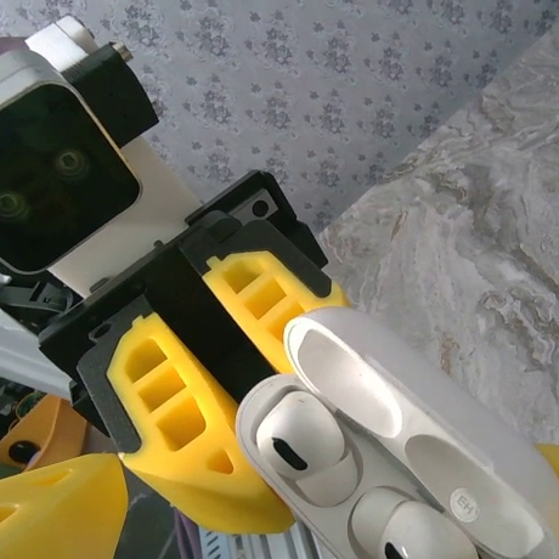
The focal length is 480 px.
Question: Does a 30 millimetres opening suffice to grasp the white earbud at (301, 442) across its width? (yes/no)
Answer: Yes

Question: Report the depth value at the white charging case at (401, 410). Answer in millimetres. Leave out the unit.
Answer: 78

